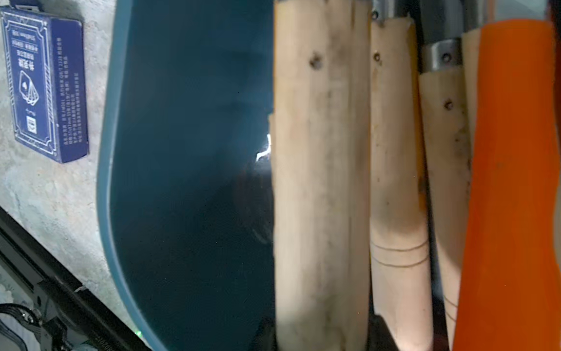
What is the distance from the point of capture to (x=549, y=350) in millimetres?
71

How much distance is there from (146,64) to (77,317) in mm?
273

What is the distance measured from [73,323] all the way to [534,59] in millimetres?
361

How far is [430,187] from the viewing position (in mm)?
116

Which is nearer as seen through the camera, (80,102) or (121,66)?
(121,66)

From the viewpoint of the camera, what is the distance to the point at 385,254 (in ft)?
0.398

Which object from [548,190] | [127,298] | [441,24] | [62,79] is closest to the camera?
[548,190]

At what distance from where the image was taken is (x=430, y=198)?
0.119 meters

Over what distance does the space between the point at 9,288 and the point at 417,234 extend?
420mm

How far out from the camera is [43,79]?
0.226 meters

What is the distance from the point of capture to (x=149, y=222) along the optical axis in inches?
5.79

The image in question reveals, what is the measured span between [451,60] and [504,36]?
0.031m

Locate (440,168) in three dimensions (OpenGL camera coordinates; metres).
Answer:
(0.057, 0.002, -0.110)

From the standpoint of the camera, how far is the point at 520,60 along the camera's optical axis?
6.9cm

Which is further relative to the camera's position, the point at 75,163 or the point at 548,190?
the point at 75,163

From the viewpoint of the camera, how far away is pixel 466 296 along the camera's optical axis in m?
0.081

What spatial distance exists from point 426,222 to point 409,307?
3.1 cm

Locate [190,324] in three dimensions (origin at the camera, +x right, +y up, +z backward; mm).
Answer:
(-34, -54, -138)

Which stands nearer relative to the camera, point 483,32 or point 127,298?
point 483,32

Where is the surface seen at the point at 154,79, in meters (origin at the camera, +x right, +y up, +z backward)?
(-0.043, 0.032, -0.118)

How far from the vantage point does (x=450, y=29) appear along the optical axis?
4.06 inches

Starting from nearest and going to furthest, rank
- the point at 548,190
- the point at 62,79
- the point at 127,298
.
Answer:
the point at 548,190
the point at 127,298
the point at 62,79

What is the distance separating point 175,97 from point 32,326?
1.039ft
